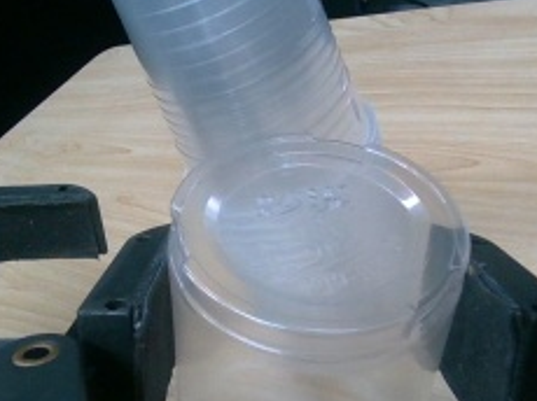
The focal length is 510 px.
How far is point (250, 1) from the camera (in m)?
0.128
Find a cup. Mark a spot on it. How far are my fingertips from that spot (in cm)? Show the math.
Where the fingertips would meet: pixel (294, 271), depth ≈ 11.2 cm
Cup: pixel (318, 241), depth ≈ 8.7 cm
Forward = object depth − fingertip depth = 8.7 − 11.2 = -2.5 cm
Right of the fingertips ≈ 0.2 cm
Down from the fingertips ≈ -0.7 cm
Straight-line distance = √(forward² + right² + down²) = √((-2.5)² + 0.2² + (-0.7)²) = 2.6 cm
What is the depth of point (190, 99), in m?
0.143
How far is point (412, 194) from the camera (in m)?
0.094
